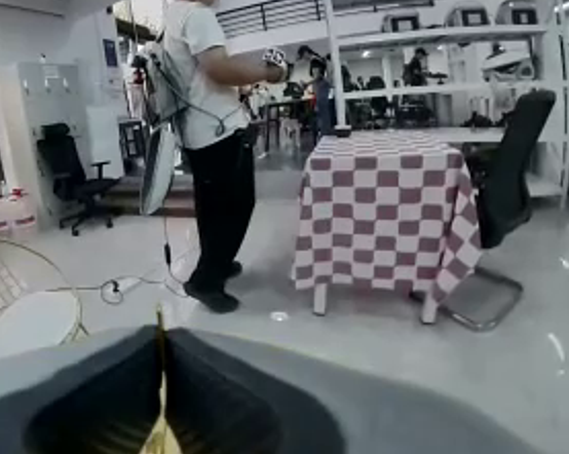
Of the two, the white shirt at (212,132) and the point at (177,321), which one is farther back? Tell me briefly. The point at (177,321) lies farther out.
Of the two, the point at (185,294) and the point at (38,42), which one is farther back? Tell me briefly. The point at (38,42) lies farther out.
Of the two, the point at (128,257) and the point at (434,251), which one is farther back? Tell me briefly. The point at (128,257) lies farther out.
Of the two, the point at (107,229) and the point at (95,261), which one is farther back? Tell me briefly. The point at (107,229) lies farther out.
